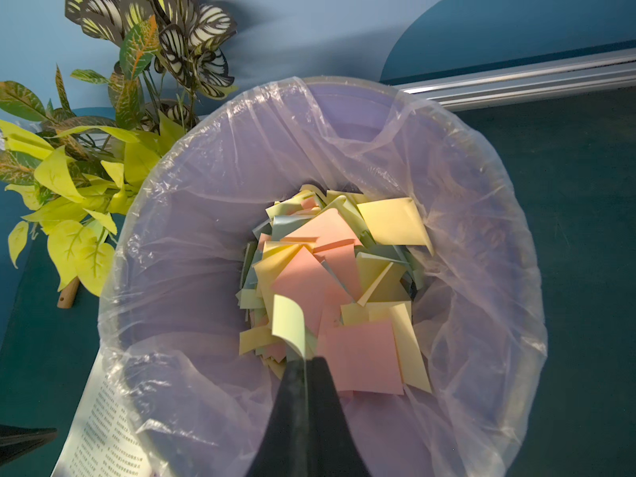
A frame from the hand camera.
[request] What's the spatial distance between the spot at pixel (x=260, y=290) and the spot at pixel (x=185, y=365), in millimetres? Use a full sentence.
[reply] The segment joining the spot at pixel (x=260, y=290) and the spot at pixel (x=185, y=365) has a length of 120 mm.
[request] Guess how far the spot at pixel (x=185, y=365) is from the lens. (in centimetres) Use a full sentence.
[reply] The camera sees the spot at pixel (x=185, y=365) at a depth of 17.2 cm.
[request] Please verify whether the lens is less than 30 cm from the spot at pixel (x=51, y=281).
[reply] no
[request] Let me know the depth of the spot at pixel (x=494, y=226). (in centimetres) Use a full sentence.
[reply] Seen from the camera, the spot at pixel (x=494, y=226) lies at a depth of 15.2 cm.
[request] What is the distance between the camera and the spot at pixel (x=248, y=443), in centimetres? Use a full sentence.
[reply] Along the camera's viewing axis, the spot at pixel (x=248, y=443) is 15.5 cm out.
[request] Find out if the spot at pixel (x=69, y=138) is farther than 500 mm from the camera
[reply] no
